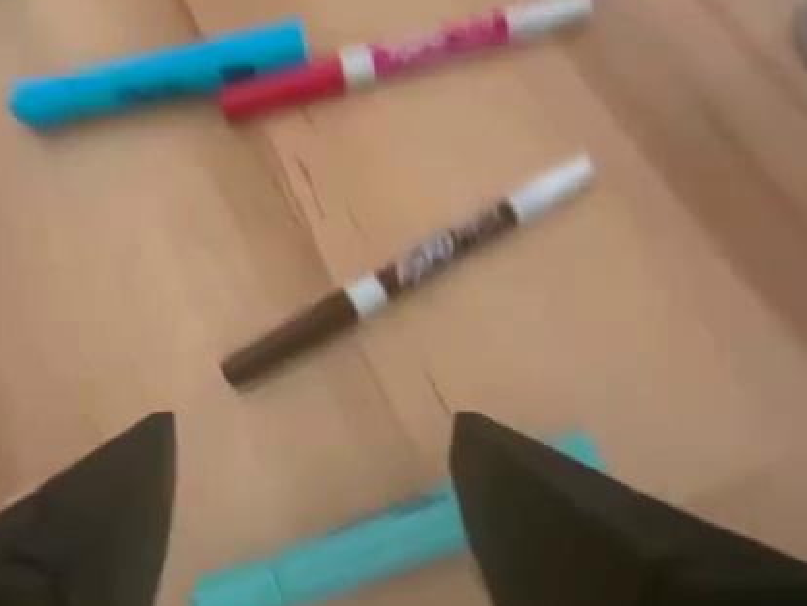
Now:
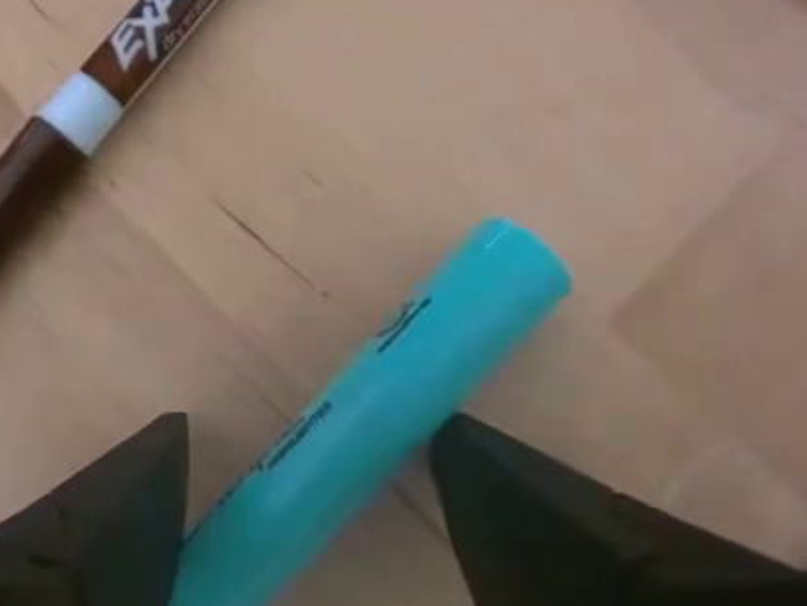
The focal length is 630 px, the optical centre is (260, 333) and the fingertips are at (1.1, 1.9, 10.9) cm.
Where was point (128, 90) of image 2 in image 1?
[396, 293]
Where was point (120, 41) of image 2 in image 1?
[402, 268]
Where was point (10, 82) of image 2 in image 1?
[330, 264]
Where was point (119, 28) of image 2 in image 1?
[403, 260]
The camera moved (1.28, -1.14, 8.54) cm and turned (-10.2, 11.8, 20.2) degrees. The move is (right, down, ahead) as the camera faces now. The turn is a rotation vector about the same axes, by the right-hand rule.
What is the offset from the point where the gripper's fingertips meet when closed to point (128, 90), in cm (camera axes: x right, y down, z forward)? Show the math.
In image 1: (396, 293)
Lens distortion: small
Without the rotation = (396, 293) rotated by (10.2, -11.8, -20.2) degrees = (227, 159)
Shift in x = 227 - 128 = 99 px
Pixels from centre = 227 - 260 = -33 px
Depth = (focal length * move right - pixels from centre * move ahead) / shift = (630 * 1.28 - (-33) * 8.54) / 99 = (806.4 - (-281.82)) / 99 = 1088.22 / 99 = 11.0 cm
Right of the camera = (x - centre x) * depth / focal length = (128 - 260) * 11.0 / 630 = -2.3 cm
Down from the camera = (y - centre y) * depth / focal length = (90 - 333) * 11.0 / 630 = -4.2 cm
Offset = (right, down, depth) - fingertips = (-2.3, -4.2, 11.0) - (1.1, 1.9, 10.9) = (-3.4, -6.1, 0.1) cm
If I closed now, would that point be between the fingertips? no
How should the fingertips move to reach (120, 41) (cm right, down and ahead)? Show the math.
In image 1: (402, 268)
Lens distortion: small
Without the rotation = (402, 268) rotated by (10.2, -11.8, -20.2) degrees = (224, 132)
Shift in x = 224 - 120 = 104 px
Pixels from centre = 224 - 260 = -36 px
Depth = (focal length * move right - pixels from centre * move ahead) / shift = (630 * 1.28 - (-36) * 8.54) / 104 = (806.4 - (-307.44)) / 104 = 1113.84 / 104 = 10.7 cm
Right of the camera = (x - centre x) * depth / focal length = (120 - 260) * 10.7 / 630 = -2.4 cm
Down from the camera = (y - centre y) * depth / focal length = (41 - 333) * 10.7 / 630 = -5.0 cm
Offset = (right, down, depth) - fingertips = (-2.4, -5.0, 10.7) - (1.1, 1.9, 10.9) = (-3.5, -6.9, -0.2) cm
If I closed now, would that point be between the fingertips? no
